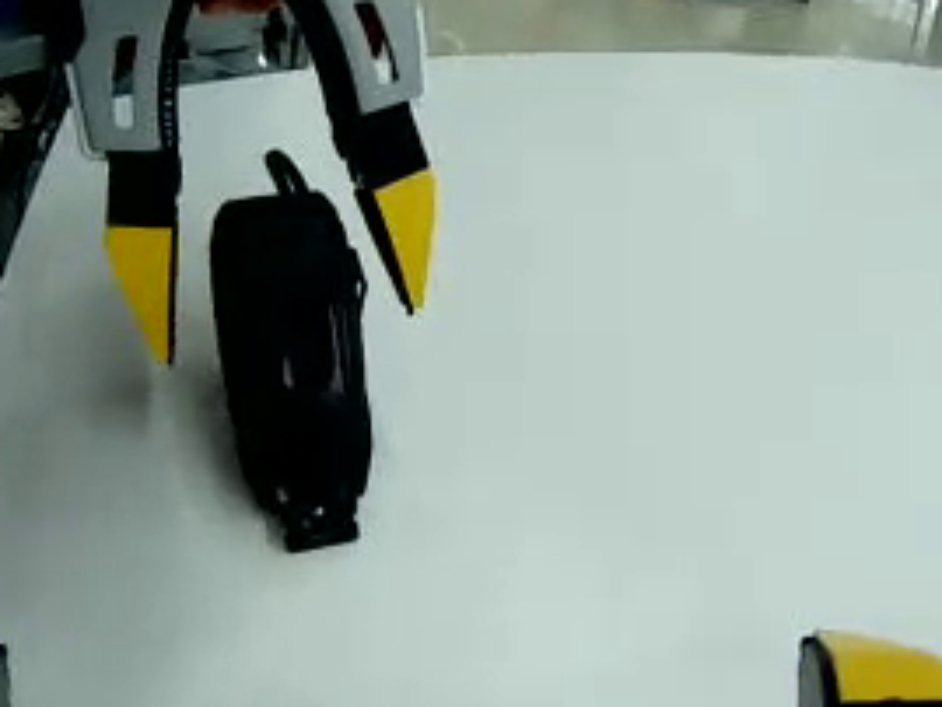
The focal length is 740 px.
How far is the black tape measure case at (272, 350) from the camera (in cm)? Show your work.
Real size ≈ 4.2 cm
Endpoints: (222, 353), (362, 346)
Apparent size = √((362 − 222)² + (353 − 346)²) = 140 px
Distance = focal length × real size / apparent size = 740 × 4.2 / 140 = 22.2 cm
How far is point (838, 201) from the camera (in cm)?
42.4
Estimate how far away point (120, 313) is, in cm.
32.4
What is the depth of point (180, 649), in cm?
19.3
